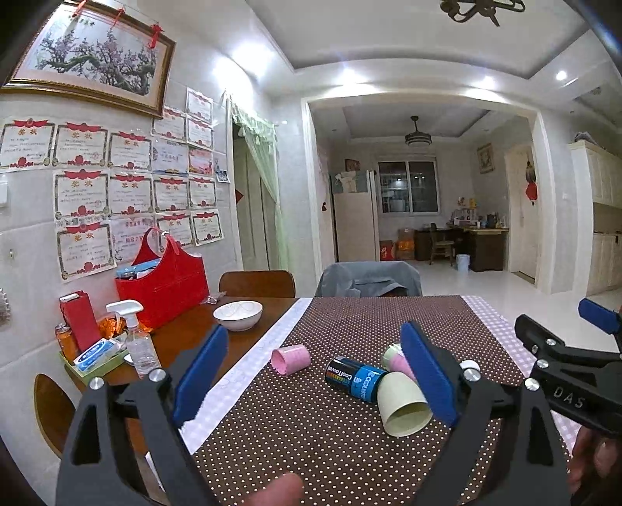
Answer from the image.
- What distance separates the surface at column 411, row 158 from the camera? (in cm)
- 463 cm
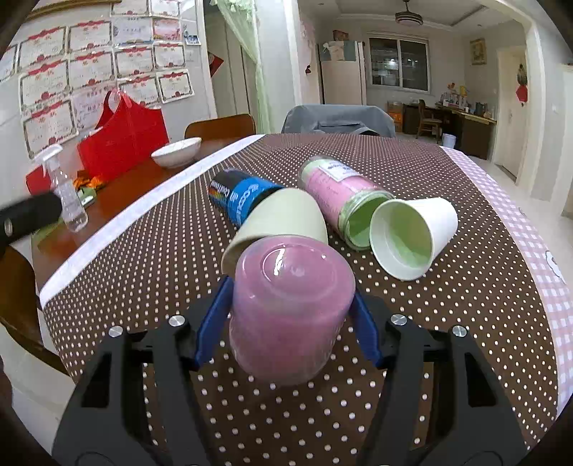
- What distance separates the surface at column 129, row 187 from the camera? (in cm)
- 51 cm
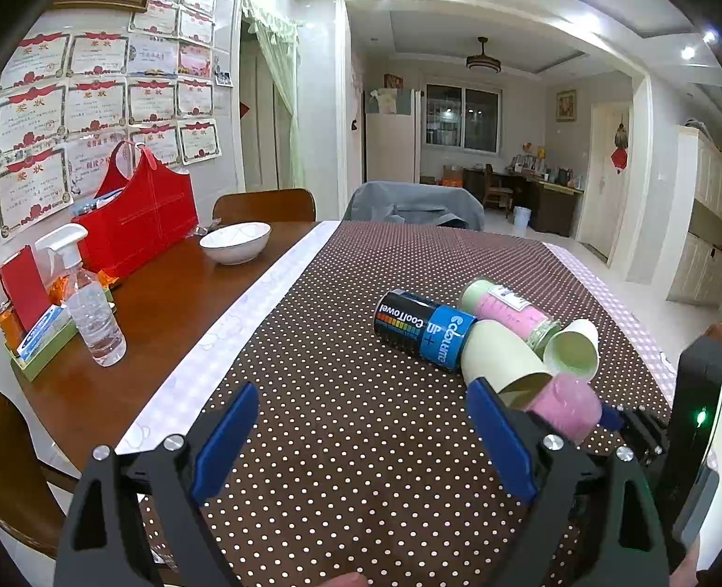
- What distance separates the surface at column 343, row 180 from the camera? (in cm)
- 233 cm
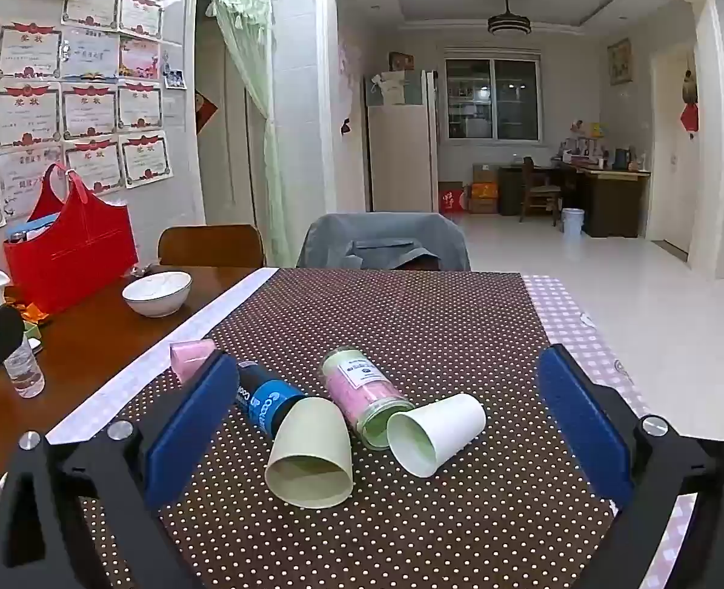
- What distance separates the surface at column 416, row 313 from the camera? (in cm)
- 70 cm
